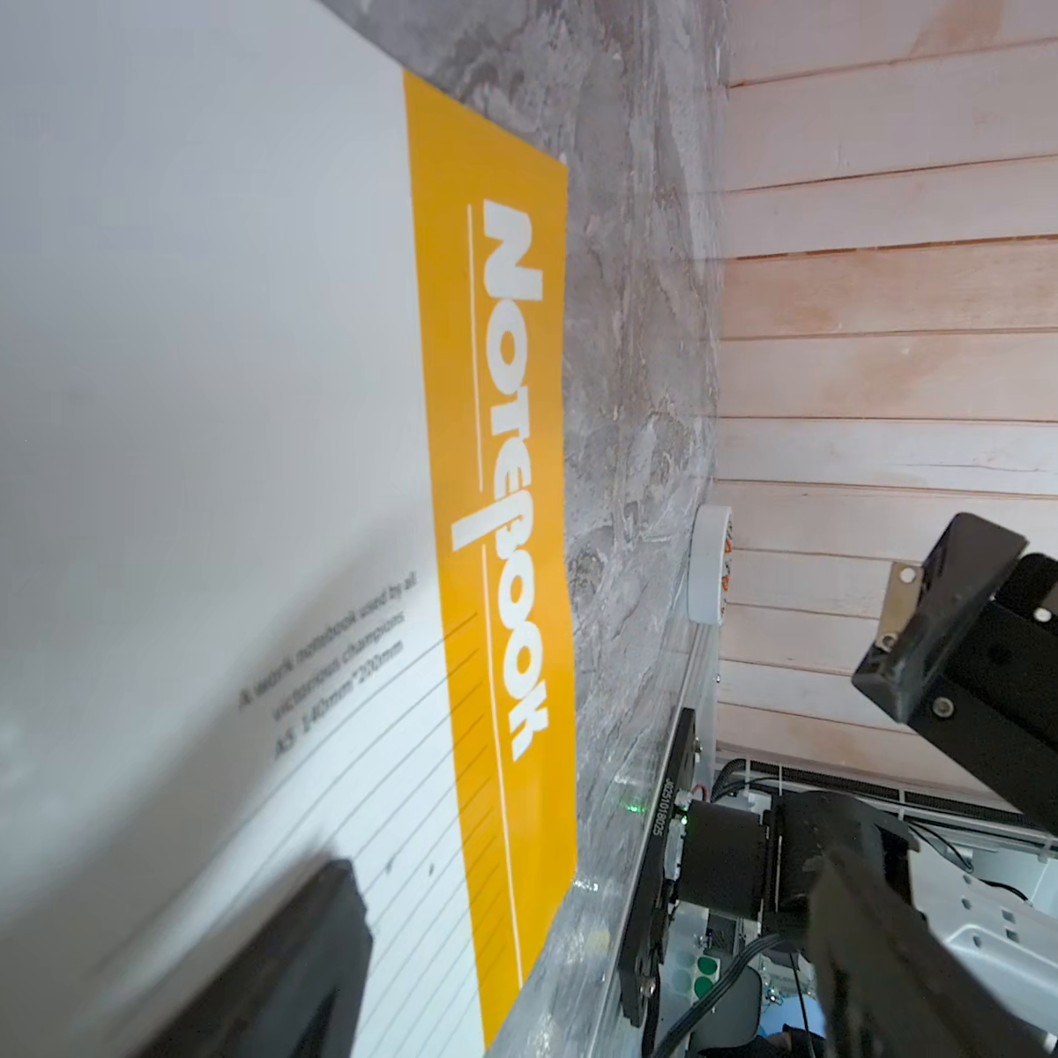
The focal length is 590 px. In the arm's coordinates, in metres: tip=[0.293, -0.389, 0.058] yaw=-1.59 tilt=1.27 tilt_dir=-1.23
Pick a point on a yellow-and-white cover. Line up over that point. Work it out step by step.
Yellow-and-white cover: pixel (160, 273)
Spot straight below the gripper: (377, 829)
Offset right in the image ≈ -0.035 m
Offset up in the image ≈ 0.080 m
Image right, in the arm's axes = (cos(yaw), sin(yaw)) = (cos(-1.59), sin(-1.59)) = (-0.019, -1.000)
Image up, in the arm's axes = (-sin(yaw), cos(yaw)) = (1.000, -0.019)
Move = offset right × image right + offset up × image up = -0.035 × (-0.019, -1.000) + 0.080 × (1.000, -0.019) = (0.081, 0.033) m
New position = tip + move = (0.293, -0.389) + (0.081, 0.033) = (0.374, -0.356) m
Length of the move = √(0.081² + 0.033²) = 0.087 m
Lined up before moving (within 0.02 m)? 0.087 ≥ 0.02, so no
